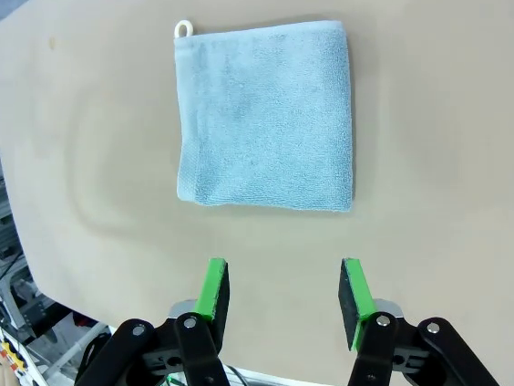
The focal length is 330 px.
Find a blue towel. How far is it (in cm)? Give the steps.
Location: (263, 92)
Endpoints: (261, 28), (265, 206)
Size in the image = √((265 − 261)² + (206 − 28)²) = 178 px
Actual size ≈ 17.7 cm
Depth = focal length × actual size / size in the image = 330 × 17.7 / 178 = 32.8 cm
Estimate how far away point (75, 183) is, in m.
0.444
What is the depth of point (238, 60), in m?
0.307
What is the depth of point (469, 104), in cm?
25.3
